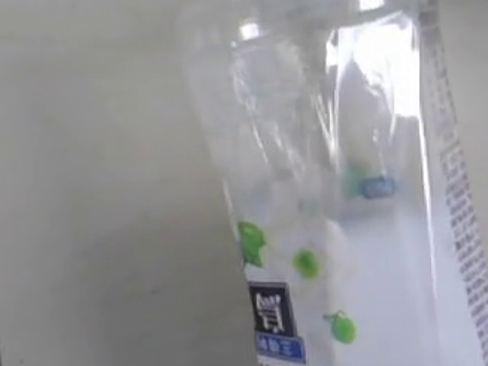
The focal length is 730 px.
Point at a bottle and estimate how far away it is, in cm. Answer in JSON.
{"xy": [317, 75], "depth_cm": 17.2}
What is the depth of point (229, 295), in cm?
22.9
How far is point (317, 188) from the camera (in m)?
0.170
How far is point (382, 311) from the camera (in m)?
0.168
